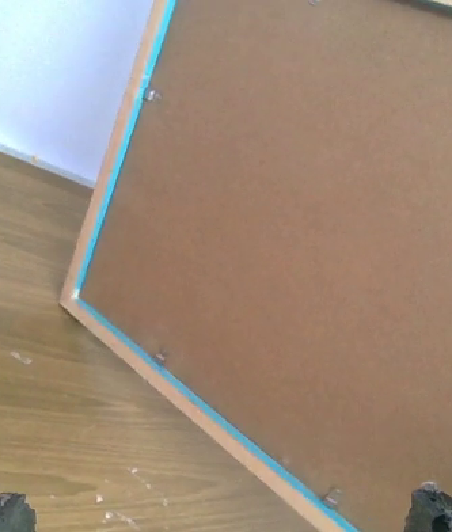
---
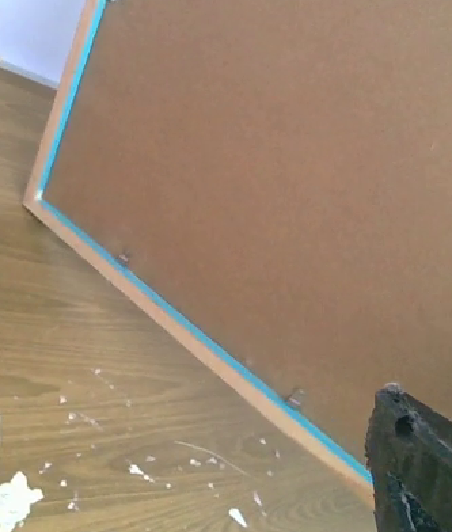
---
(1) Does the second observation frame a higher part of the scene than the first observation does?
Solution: No
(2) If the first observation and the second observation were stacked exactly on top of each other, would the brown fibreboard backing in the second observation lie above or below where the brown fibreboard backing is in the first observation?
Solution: Above
